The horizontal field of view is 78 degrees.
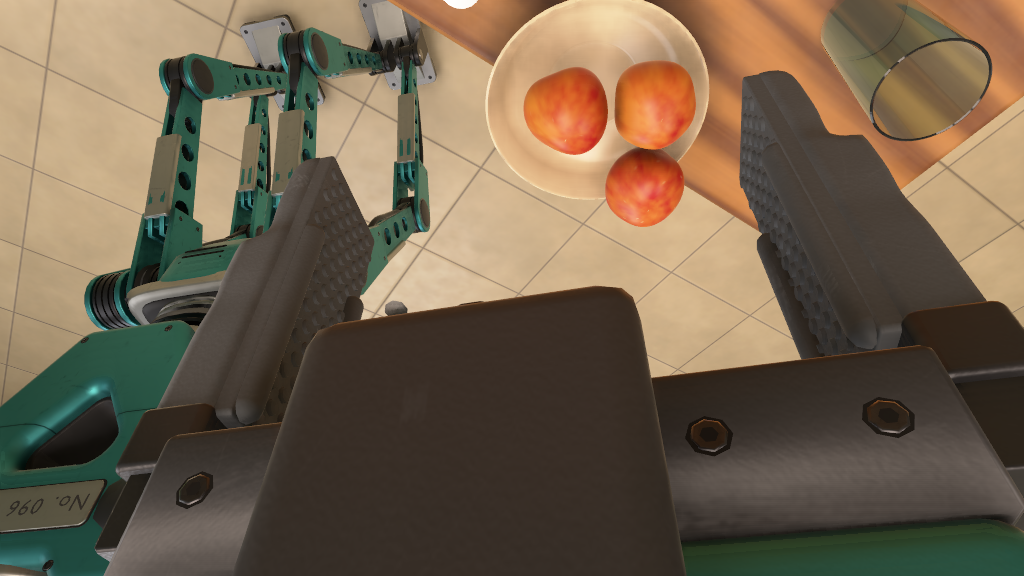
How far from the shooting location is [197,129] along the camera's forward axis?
101.9 centimetres

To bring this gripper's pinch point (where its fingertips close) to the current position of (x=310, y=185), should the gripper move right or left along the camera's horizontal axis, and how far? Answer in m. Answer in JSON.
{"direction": "left", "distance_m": 0.053}

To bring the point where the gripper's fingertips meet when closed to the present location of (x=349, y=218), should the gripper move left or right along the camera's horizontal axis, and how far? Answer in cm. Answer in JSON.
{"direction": "left", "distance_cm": 4.6}

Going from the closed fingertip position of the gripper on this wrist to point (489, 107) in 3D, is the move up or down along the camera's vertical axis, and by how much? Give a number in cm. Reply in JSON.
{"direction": "up", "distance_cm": 11.8}

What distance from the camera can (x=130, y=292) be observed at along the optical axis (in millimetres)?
830

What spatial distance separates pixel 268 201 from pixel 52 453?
398mm

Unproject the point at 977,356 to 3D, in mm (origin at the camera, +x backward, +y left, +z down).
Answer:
(-76, -56, 8)

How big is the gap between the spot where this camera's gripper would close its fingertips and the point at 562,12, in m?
0.382

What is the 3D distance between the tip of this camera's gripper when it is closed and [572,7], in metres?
0.379

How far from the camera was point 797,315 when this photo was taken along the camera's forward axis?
11.7 cm

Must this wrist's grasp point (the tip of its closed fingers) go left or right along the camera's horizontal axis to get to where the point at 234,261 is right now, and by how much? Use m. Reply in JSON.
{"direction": "left", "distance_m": 0.063}

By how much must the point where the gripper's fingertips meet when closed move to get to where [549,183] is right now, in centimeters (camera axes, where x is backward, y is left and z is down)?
(-41.9, -2.7, -6.5)

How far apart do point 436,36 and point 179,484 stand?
4.799ft

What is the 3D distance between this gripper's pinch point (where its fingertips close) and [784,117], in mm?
56

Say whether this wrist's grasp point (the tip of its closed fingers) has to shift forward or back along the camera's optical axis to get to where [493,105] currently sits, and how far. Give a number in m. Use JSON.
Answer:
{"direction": "forward", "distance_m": 0.367}

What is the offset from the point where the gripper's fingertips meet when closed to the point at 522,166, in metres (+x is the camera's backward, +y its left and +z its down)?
(-0.408, -0.003, -0.078)

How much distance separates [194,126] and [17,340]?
5.607 feet

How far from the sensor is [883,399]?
0.066 metres

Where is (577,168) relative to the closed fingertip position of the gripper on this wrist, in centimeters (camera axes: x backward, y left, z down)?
(-43.1, -5.4, -8.1)

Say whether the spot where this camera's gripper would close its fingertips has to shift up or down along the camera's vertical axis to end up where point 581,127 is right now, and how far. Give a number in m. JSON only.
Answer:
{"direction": "up", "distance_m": 0.086}
